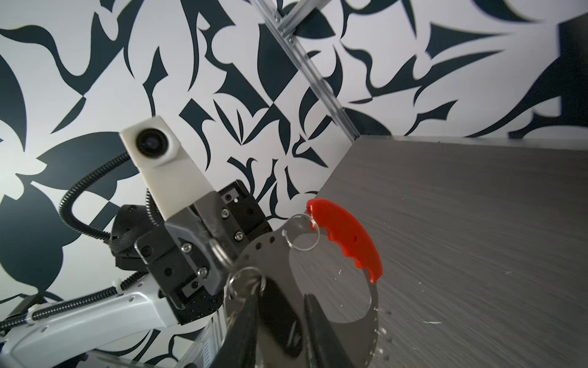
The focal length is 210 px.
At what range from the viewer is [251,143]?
650 mm

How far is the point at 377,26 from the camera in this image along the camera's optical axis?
1.385ft

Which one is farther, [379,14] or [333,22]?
[333,22]

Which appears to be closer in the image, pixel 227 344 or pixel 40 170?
pixel 227 344

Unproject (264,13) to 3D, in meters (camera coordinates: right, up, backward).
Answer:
(-0.047, 0.452, -0.572)

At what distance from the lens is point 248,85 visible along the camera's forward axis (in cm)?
61.0

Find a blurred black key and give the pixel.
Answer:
[282, 318]

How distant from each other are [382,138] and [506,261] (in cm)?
43.1

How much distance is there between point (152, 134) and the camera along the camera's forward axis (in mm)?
161

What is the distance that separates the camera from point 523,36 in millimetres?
296

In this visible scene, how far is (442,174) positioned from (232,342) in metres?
0.53

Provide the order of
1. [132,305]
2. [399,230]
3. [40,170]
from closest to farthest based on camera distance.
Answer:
1. [132,305]
2. [399,230]
3. [40,170]

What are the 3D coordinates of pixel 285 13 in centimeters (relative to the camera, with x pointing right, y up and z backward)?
(1.1, 44.0, -55.8)

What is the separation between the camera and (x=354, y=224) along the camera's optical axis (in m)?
0.15

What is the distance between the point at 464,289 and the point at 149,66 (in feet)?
2.52

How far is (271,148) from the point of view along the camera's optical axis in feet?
2.23

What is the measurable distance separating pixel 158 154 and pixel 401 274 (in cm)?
43.1

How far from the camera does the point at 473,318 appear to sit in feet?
0.95
